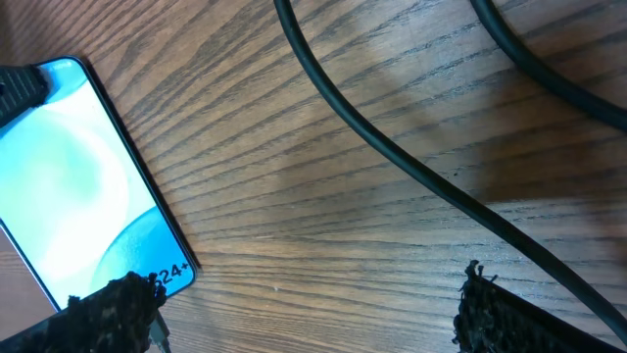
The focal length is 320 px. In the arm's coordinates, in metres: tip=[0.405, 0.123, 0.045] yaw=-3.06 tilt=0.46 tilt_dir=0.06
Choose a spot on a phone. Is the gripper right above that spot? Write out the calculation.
Phone: pixel (90, 226)
Where the gripper would land: (365, 210)
Gap right in the picture: about -0.170 m
Gap up in the picture: about -0.042 m
Picture right, in the arm's axes = (cos(yaw), sin(yaw)) = (cos(-3.06), sin(-3.06)) = (-0.997, -0.082)
Picture up, in the arm's axes = (-sin(yaw), cos(yaw)) = (0.082, -0.997)
Move = gap right * picture right + gap up * picture up = -0.170 * (-0.997, -0.082) + (-0.042) * (0.082, -0.997) = (0.166, 0.056) m
Target = tip + move = (0.405, 0.123) + (0.166, 0.056) = (0.571, 0.179) m
Length of the move = sqrt(0.166^2 + 0.056^2) = 0.175 m
Lined up (within 0.02 m)? 0.175 >= 0.02, so no
